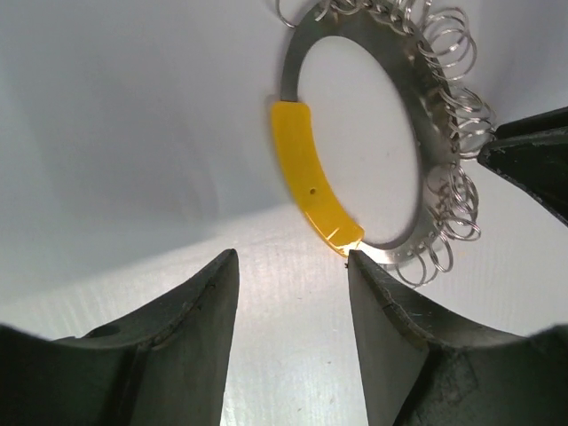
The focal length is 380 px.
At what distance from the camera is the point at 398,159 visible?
0.621ft

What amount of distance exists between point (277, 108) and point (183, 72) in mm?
39

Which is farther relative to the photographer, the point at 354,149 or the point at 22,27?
the point at 354,149

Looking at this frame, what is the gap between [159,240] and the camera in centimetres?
15.7

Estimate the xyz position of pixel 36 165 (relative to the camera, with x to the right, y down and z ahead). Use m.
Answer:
(-0.086, -0.016, 0.135)

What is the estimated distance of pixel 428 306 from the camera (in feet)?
0.29

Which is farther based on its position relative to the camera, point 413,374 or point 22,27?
point 22,27

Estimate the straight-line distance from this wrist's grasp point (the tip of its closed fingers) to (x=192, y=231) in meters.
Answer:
0.04

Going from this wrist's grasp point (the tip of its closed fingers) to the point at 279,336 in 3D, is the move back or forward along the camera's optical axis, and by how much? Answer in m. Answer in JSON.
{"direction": "forward", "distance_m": 0.043}

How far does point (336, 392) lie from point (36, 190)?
18.0cm

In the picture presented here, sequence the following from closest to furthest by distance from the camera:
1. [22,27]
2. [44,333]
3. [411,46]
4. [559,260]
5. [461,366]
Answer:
[461,366] < [22,27] < [44,333] < [411,46] < [559,260]

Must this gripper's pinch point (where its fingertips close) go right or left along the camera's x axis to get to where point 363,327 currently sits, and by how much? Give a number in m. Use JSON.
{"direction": "right", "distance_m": 0.021}

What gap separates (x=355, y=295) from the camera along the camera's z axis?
131mm

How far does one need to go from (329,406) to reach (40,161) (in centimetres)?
19.0

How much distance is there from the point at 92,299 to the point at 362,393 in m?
0.16

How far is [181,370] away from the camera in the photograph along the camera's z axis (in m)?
0.08

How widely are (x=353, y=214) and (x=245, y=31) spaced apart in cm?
9.5

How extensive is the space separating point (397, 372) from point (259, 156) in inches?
4.25

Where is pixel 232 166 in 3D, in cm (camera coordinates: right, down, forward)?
(-2.1, -1.9, 16.0)

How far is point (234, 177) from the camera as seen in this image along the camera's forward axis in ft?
0.53

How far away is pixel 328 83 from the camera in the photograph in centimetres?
16.6

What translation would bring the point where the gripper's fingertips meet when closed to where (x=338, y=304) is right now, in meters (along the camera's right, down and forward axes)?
(0.025, 0.030, 0.051)

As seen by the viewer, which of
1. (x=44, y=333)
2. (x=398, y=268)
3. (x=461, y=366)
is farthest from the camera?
(x=398, y=268)

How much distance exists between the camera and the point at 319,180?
174 mm

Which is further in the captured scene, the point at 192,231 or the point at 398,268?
the point at 398,268

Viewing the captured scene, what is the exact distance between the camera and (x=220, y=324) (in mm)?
112

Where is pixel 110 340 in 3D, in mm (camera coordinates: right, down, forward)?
(-29, 22, 66)
